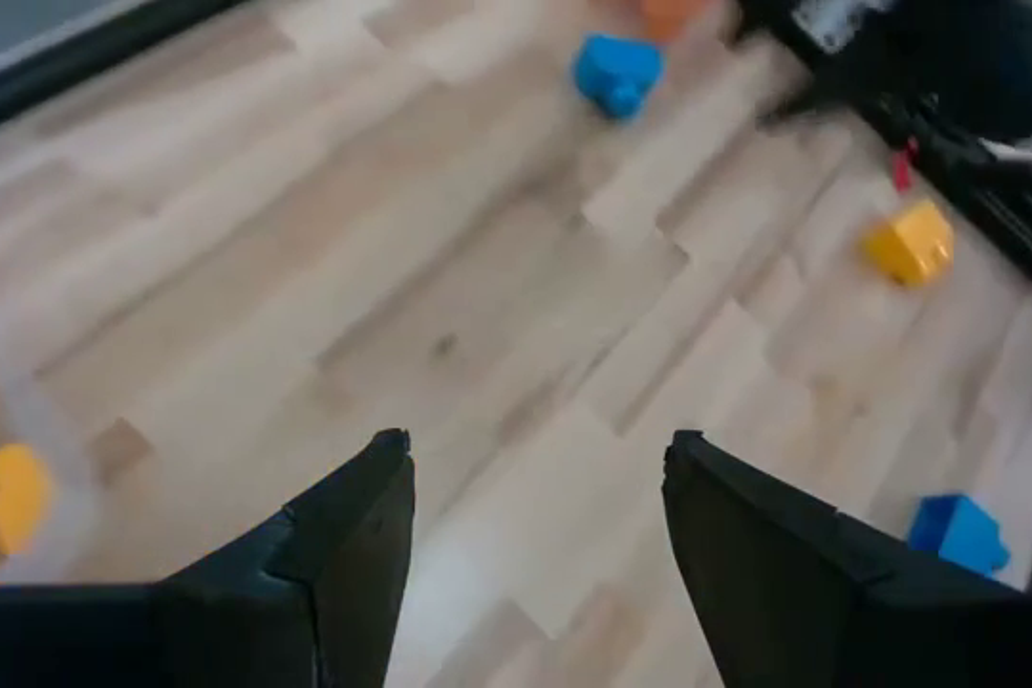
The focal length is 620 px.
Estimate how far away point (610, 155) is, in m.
0.49
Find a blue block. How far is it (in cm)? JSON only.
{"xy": [618, 67], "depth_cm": 48.1}
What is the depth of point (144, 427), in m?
0.34
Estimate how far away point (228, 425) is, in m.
0.35
